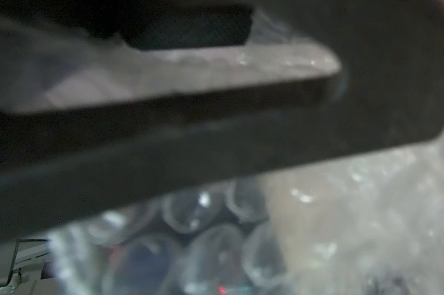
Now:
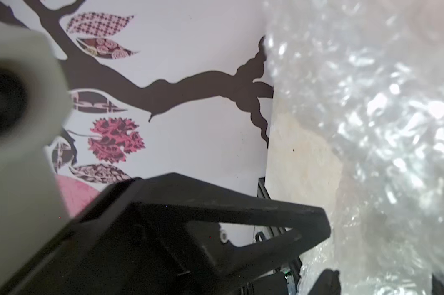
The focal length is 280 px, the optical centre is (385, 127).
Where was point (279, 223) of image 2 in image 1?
moved
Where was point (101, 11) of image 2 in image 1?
out of view
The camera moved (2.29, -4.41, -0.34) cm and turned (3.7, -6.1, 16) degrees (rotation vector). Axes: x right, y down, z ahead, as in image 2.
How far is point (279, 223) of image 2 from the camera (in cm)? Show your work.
In image 1: it moved, so can't triangulate
Estimated depth ≈ 13.3 cm
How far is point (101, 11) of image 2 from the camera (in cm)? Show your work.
In image 1: out of view, so can't triangulate
Estimated depth ≈ 48.8 cm
